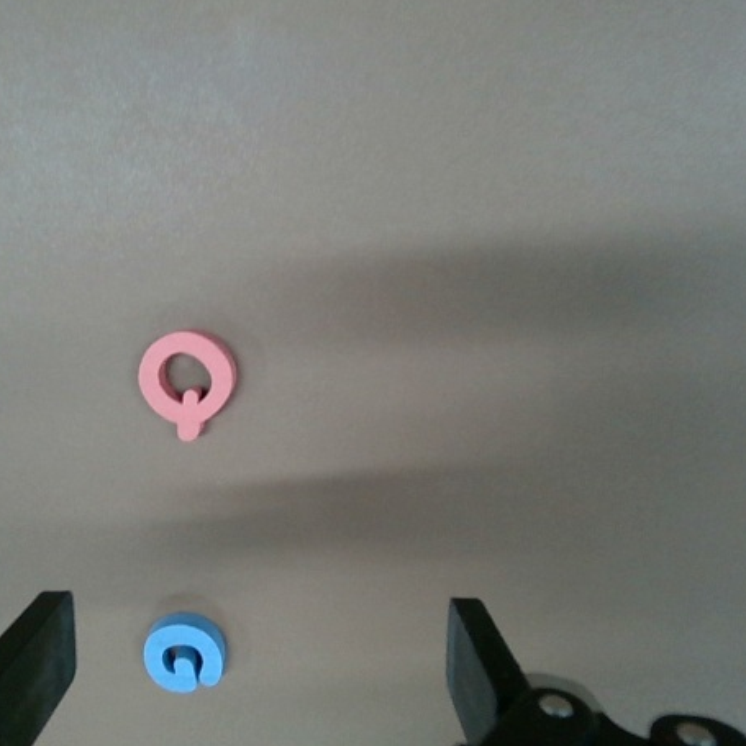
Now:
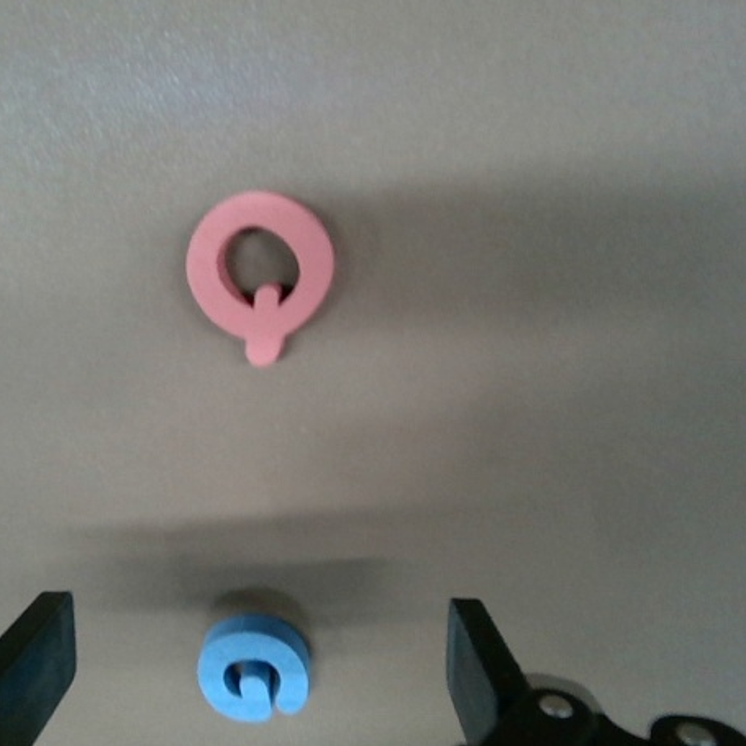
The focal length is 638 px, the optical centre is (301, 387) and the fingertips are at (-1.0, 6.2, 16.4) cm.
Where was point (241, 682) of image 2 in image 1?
[175, 662]
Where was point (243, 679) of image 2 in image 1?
[176, 660]
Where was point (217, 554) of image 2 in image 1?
[158, 568]
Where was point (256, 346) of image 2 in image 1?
[184, 429]
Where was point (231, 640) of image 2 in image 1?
[167, 630]
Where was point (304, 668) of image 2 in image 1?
[220, 652]
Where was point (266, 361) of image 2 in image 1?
[190, 438]
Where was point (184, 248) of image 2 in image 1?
[137, 362]
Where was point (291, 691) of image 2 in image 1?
[210, 669]
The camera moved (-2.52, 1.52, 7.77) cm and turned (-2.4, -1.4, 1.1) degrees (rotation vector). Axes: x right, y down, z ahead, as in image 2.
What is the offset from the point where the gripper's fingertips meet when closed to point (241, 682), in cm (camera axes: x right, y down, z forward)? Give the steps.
In image 1: (175, 662)
Lens distortion: small
Corrected for the turn = (175, 662) rotated by (2.4, 1.4, -1.1) degrees = (198, 632)
Shift in y = 632 - 682 = -50 px
Pixels from centre = 632 - 387 = 245 px
Depth = (focal length * move down - pixels from centre * move ahead) / shift = (638 * 1.52 - 245 * 7.77) / (-50) = (969.76 - 1903.65) / (-50) = -933.89 / (-50) = 18.7 cm
Right of the camera = (x - centre x) * depth / focal length = (241 - 301) * 18.7 / 638 = -1.8 cm
Down from the camera = (y - centre y) * depth / focal length = (682 - 387) * 18.7 / 638 = 8.6 cm
Offset = (right, down, depth) - fingertips = (-1.8, 8.6, 18.7) - (-1.0, 6.2, 16.4) = (-0.8, 2.4, 2.3) cm
Between the fingers? no
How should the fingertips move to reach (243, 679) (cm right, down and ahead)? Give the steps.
In image 1: (176, 660)
Lens distortion: small
Corrected for the turn = (176, 660) rotated by (2.4, 1.4, -1.1) degrees = (199, 630)
Shift in y = 630 - 679 = -49 px
Pixels from centre = 630 - 387 = 243 px
Depth = (focal length * move down - pixels from centre * move ahead) / shift = (638 * 1.52 - 243 * 7.77) / (-49) = (969.76 - 1888.11) / (-49) = -918.35 / (-49) = 18.7 cm
Right of the camera = (x - centre x) * depth / focal length = (243 - 301) * 18.7 / 638 = -1.7 cm
Down from the camera = (y - centre y) * depth / focal length = (679 - 387) * 18.7 / 638 = 8.6 cm
Offset = (right, down, depth) - fingertips = (-1.7, 8.6, 18.7) - (-1.0, 6.2, 16.4) = (-0.7, 2.4, 2.3) cm
Between the fingers? no
